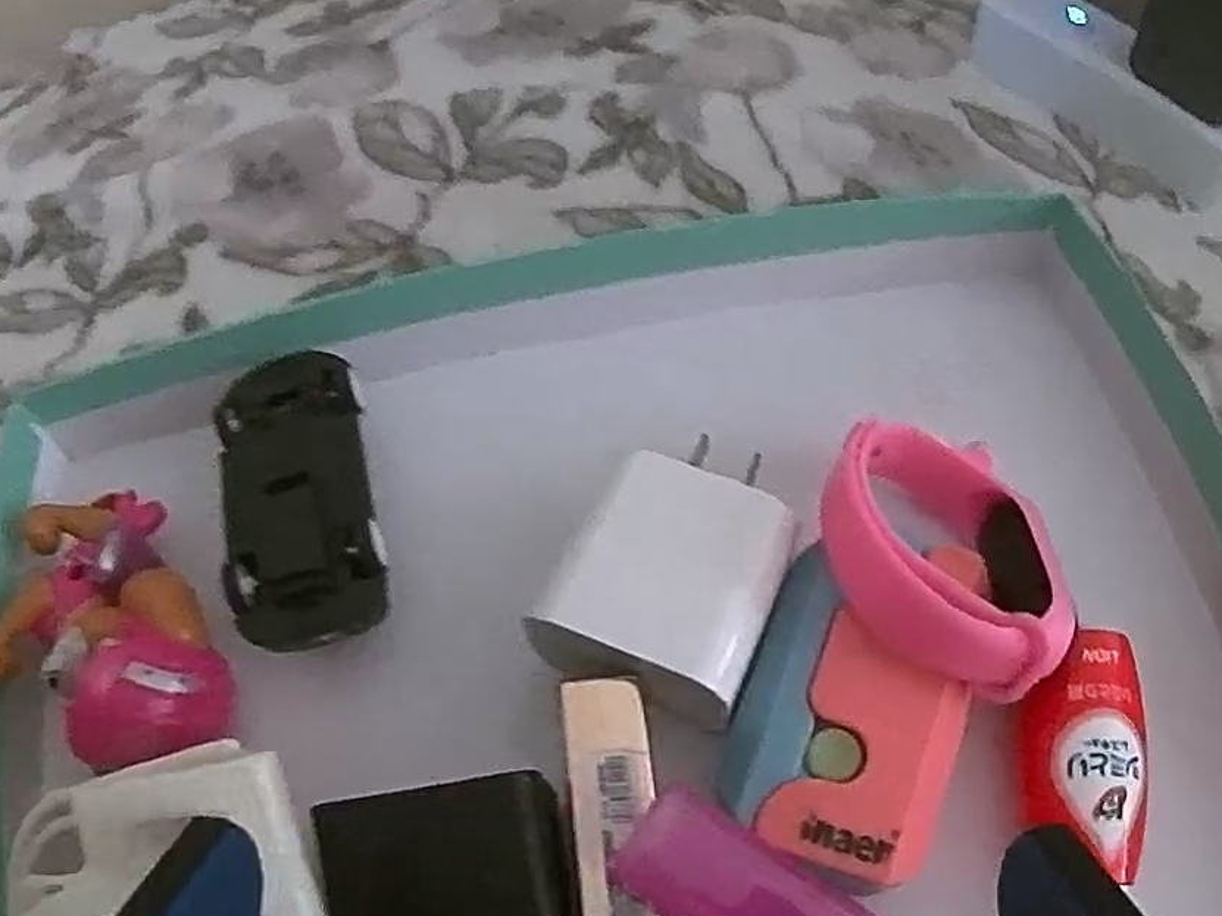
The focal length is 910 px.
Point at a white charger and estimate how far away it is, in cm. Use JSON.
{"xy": [674, 591], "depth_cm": 16.9}
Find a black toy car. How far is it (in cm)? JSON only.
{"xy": [299, 503], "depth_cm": 18.3}
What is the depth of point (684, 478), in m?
0.18
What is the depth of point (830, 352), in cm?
22.6
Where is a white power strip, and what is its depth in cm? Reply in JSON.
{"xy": [1075, 69], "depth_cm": 26.1}
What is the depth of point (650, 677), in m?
0.17
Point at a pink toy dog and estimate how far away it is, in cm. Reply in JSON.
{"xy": [125, 650], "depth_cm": 15.7}
